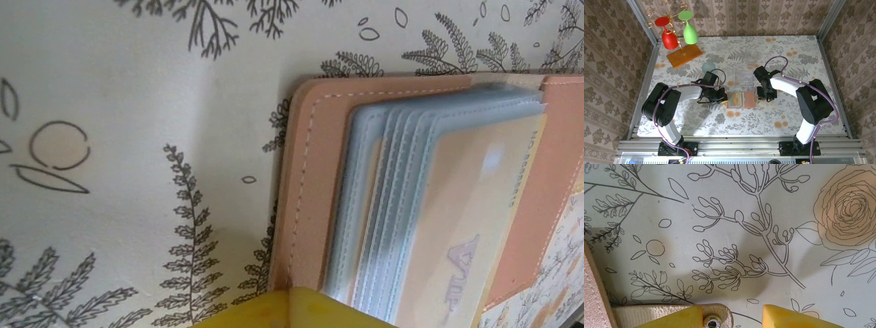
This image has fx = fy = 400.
**Should you shift left or right to be lined up with the tan card at pixel [461, 225]? Tell me briefly.**
The tan card at pixel [461, 225]? right.

**What forward advance puts the fingertips level with the tan card at pixel [461, 225] in centimetres? Tell me briefly.**
Around 2.5cm forward.

**vertical offset, wrist-cam image, gripper line to the tan card at pixel [461, 225]
(in centimetres) Tell me briefly.**
About 0.7cm up.

